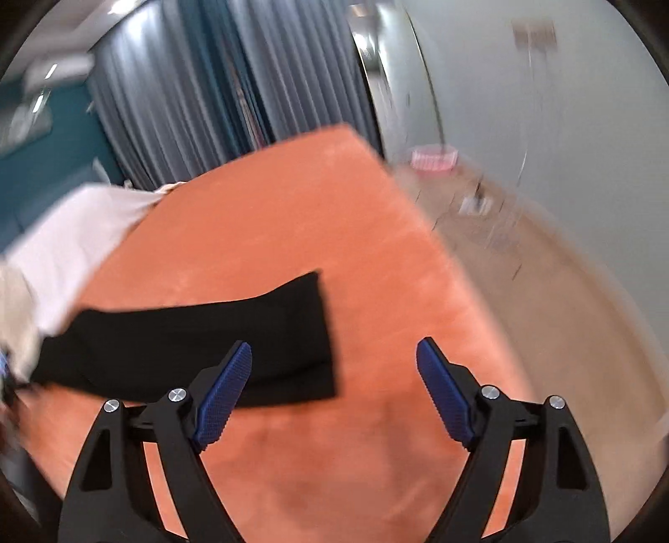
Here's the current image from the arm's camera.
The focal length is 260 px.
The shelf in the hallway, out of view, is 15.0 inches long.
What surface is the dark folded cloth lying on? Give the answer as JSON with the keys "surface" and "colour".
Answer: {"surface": "bed", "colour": "orange"}
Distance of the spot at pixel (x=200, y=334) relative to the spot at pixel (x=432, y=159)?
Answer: 1.65 meters
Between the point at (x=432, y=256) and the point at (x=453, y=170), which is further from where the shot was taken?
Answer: The point at (x=453, y=170)
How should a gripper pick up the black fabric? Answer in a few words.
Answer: Pinch an edge and lift gently
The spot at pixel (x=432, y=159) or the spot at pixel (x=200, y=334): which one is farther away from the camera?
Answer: The spot at pixel (x=432, y=159)
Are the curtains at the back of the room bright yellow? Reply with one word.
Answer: No
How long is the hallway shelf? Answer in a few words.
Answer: 15.0 inches
